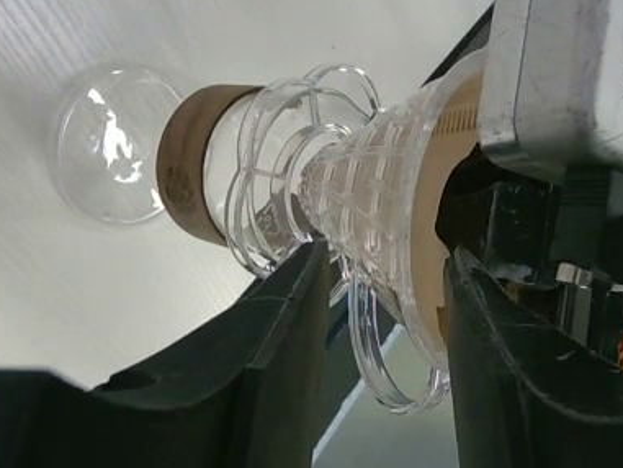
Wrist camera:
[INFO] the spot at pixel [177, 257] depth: 0.378 m
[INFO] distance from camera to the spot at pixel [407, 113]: 0.184 m
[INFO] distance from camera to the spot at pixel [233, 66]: 0.379 m
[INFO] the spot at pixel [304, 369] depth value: 0.110 m
